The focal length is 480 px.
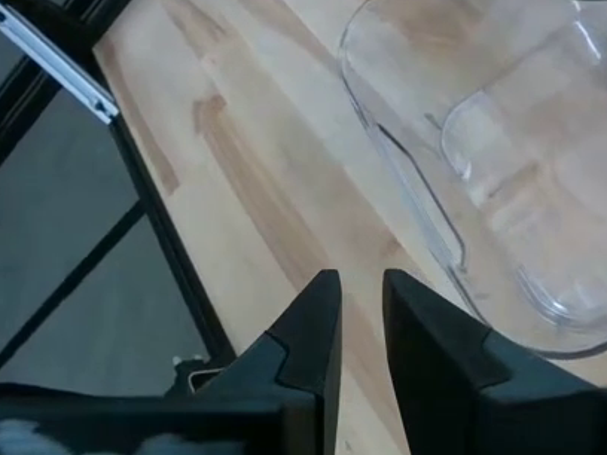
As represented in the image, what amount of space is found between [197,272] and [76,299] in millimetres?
1693

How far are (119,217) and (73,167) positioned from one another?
0.440 m

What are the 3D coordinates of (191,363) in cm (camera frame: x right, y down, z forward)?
(-7.1, 8.6, 31.2)

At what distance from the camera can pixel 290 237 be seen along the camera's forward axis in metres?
0.340

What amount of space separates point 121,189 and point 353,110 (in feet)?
5.540

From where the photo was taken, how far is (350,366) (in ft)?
0.974

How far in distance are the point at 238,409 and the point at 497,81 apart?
0.294 m

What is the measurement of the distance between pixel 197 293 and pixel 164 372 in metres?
1.281

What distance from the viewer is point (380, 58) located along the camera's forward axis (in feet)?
1.087

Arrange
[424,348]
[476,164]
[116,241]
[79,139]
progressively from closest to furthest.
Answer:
[424,348]
[476,164]
[116,241]
[79,139]

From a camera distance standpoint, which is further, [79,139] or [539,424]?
[79,139]

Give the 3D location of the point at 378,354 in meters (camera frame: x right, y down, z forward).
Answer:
(0.045, 0.075, 0.289)

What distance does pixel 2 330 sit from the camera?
82.63 inches

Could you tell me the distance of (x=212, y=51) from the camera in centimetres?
42.8

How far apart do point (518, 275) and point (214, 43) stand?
0.320 metres

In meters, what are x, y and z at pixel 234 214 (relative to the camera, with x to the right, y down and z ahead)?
(-0.052, -0.010, 0.373)

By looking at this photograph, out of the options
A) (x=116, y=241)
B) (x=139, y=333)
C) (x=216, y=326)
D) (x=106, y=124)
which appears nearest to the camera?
(x=216, y=326)

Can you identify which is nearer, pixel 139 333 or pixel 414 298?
pixel 414 298

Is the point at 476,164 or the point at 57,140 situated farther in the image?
the point at 57,140

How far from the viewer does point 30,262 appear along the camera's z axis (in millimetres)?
2093

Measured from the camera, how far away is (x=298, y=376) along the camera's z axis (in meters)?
0.061

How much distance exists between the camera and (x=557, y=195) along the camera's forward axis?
25.3cm

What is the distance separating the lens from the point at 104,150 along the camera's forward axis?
6.458 feet
